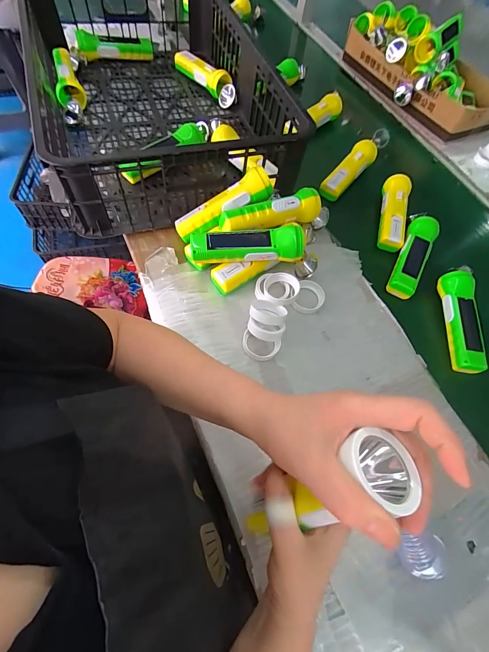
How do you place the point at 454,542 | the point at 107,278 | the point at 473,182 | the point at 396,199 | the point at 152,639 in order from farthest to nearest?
1. the point at 107,278
2. the point at 473,182
3. the point at 396,199
4. the point at 454,542
5. the point at 152,639

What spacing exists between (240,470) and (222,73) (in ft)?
2.397

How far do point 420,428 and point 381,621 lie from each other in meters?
0.275

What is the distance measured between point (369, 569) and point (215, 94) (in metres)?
0.853

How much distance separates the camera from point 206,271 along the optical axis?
0.489 m

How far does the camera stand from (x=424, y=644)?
0.301 meters

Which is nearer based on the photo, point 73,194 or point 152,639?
point 152,639

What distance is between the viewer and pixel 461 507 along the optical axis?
36.1 centimetres

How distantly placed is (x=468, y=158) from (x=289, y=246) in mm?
491

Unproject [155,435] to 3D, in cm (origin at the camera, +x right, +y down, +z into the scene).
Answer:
(-6.8, 8.5, 23.2)

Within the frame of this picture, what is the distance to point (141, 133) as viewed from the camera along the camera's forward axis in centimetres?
60.8

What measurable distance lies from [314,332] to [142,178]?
1.291 feet

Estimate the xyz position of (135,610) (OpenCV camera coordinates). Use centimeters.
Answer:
(-5.6, 14.6, 15.2)

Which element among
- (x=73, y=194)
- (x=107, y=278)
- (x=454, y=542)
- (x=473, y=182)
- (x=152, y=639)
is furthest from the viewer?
(x=107, y=278)

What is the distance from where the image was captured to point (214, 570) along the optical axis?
0.855ft

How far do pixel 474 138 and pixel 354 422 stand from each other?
777mm

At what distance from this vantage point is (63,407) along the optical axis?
186 mm

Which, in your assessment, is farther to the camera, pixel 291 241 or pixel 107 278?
pixel 107 278

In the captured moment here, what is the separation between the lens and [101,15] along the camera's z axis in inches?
24.50

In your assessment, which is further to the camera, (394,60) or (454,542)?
(394,60)

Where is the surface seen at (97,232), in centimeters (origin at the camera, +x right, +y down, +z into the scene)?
(-23.5, -14.8, 49.1)

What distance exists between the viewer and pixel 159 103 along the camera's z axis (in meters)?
0.652

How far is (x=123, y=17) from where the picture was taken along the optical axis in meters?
0.626
